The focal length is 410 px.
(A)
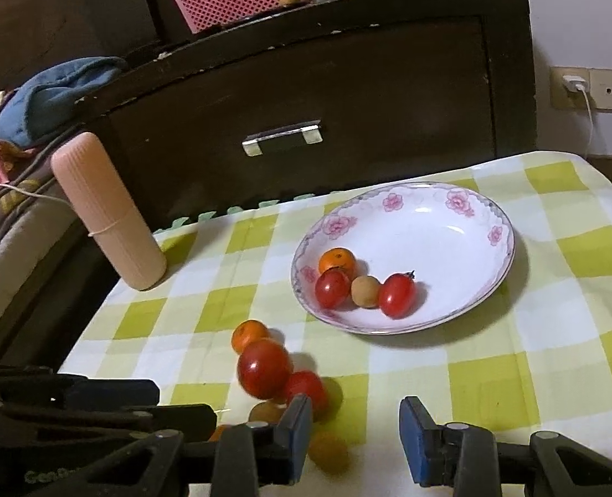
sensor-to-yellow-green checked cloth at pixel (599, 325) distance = 0.230 meters
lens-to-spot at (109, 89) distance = 0.453 meters
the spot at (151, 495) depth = 0.059 meters
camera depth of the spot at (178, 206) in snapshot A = 0.550 meters
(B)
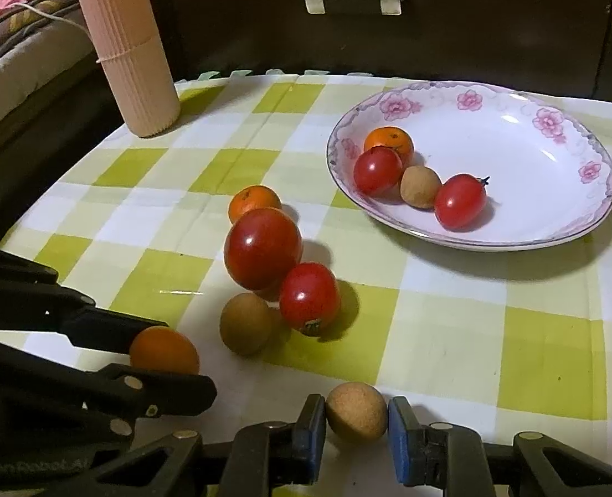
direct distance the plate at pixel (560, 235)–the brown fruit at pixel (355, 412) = 0.133 meters
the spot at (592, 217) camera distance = 0.176 meters
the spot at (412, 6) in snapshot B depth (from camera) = 0.321 meters
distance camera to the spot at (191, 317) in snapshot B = 0.220 meters
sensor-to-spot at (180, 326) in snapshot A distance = 0.385 meters
